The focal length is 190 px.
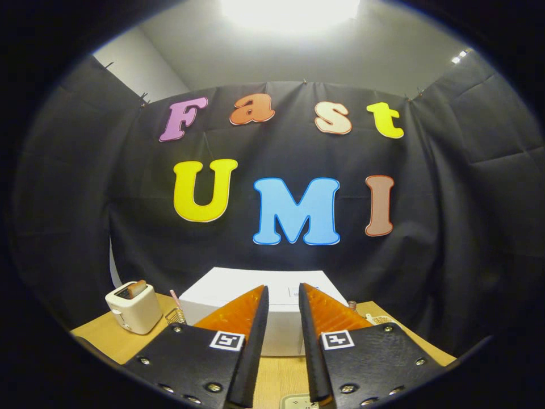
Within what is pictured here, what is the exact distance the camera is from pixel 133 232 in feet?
2.35

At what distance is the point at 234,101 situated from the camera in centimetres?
82.0

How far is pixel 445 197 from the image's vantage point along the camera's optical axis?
0.59m

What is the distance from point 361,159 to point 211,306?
79.4 cm

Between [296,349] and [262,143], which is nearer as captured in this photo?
[296,349]

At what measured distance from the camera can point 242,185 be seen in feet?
2.38

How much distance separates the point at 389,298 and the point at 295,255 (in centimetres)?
52.9

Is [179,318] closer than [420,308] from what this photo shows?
Yes

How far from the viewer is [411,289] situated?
0.60 meters

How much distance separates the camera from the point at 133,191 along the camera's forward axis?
733 millimetres

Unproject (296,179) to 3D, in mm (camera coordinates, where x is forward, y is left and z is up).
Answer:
(706, -90, 109)

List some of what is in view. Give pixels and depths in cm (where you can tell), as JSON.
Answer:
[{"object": "white microwave", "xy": [235, 286], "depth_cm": 45.4}, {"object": "nearby toaster", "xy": [134, 308]}]

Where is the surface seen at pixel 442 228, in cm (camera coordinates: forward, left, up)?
(58.9, -78.8, -11.6)

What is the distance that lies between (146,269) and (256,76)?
2.28 m

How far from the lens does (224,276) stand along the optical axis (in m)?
0.53

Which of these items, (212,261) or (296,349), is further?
(212,261)

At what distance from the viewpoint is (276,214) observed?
27.28 inches

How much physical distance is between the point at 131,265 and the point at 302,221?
35.02 inches
